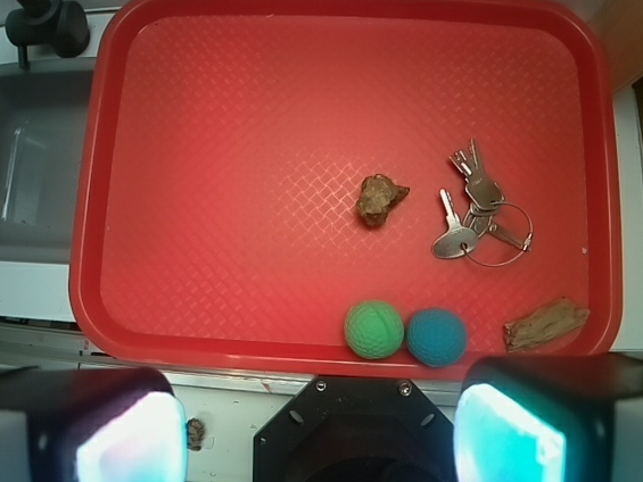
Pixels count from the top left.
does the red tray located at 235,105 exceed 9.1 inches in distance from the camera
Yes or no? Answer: Yes
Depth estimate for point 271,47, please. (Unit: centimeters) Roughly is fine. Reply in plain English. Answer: The estimated depth of point 271,47 from the camera is 31 centimeters.
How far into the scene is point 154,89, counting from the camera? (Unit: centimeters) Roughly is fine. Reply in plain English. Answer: From the lens, point 154,89 is about 31 centimeters away.
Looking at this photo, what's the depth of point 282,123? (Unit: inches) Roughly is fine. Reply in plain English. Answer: In camera coordinates, point 282,123 has a depth of 12 inches.
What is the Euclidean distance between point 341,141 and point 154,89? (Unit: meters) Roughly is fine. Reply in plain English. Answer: Taking depth into account, point 341,141 and point 154,89 are 0.16 meters apart.
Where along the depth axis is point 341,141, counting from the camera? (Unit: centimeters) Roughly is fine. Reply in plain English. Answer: Looking through the camera, point 341,141 is about 30 centimeters away.
